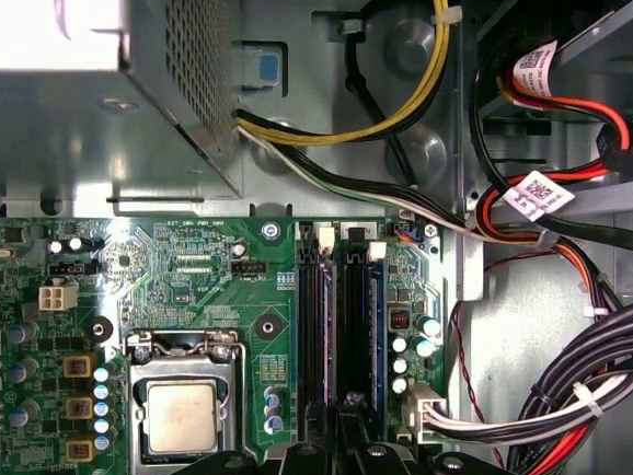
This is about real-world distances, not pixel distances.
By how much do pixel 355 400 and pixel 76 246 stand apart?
0.136m

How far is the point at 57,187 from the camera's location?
0.159 metres

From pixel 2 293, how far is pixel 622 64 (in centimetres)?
25.7

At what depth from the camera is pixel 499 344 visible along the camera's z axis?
21.9 cm

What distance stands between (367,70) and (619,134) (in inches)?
4.58

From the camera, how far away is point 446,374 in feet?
0.666

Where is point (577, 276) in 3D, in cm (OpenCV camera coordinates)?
(13.4, 2.0, 22.4)

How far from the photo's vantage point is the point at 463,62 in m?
0.210

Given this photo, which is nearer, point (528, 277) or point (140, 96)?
point (140, 96)

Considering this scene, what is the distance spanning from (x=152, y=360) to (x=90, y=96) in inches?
5.86

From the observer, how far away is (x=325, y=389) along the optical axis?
185 millimetres

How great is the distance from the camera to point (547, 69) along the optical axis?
14.2cm

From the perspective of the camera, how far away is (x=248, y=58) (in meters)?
0.208

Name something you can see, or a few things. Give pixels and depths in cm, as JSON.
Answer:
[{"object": "CPU socket", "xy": [182, 414], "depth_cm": 18.5}]

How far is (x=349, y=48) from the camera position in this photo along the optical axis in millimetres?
210

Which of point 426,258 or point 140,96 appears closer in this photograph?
point 140,96

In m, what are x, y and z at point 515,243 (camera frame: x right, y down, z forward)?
(0.083, 0.003, 0.183)

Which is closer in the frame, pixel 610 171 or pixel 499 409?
pixel 610 171
